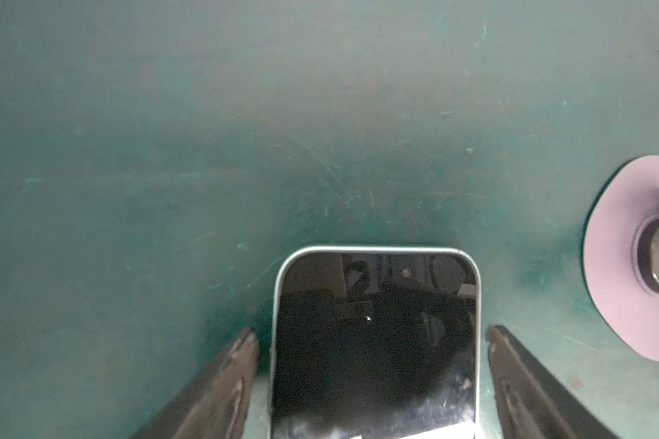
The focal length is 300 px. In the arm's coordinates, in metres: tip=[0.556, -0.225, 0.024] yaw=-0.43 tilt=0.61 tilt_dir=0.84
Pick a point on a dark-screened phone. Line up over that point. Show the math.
Dark-screened phone: at (374, 336)
Spot straight below the gripper: (363, 338)
Error right in the picture ≈ 0.003 m
Error up in the picture ≈ 0.000 m
Picture right, in the arm's axes = (cos(yaw), sin(yaw)) = (cos(-0.43), sin(-0.43)) = (0.909, -0.417)
Picture up, in the arm's axes = (-sin(yaw), cos(yaw)) = (0.417, 0.909)
Move = error right × picture right + error up × picture up = 0.003 × (0.909, -0.417) + 0.000 × (0.417, 0.909) = (0.003, -0.001) m
Target = tip + move = (0.556, -0.225) + (0.003, -0.001) = (0.559, -0.226) m
Distance to move = √(0.003² + (-0.001)²) = 0.003 m
Lined up to begin with (within 0.02 m)? 0.003 < 0.02, so yes
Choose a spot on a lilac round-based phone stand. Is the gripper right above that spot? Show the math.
Lilac round-based phone stand: at (615, 290)
Spot straight below the gripper: (363, 338)
Error right in the picture ≈ 0.114 m
Error up in the picture ≈ 0.008 m
Picture right, in the arm's axes = (cos(yaw), sin(yaw)) = (cos(-0.43), sin(-0.43)) = (0.909, -0.417)
Picture up, in the arm's axes = (-sin(yaw), cos(yaw)) = (0.417, 0.909)
Move = error right × picture right + error up × picture up = 0.114 × (0.909, -0.417) + 0.008 × (0.417, 0.909) = (0.107, -0.040) m
Target = tip + move = (0.556, -0.225) + (0.107, -0.040) = (0.663, -0.265) m
Distance to move = √(0.107² + (-0.040)²) = 0.114 m
Lined up (within 0.02 m)? 0.114 ≥ 0.02, so no
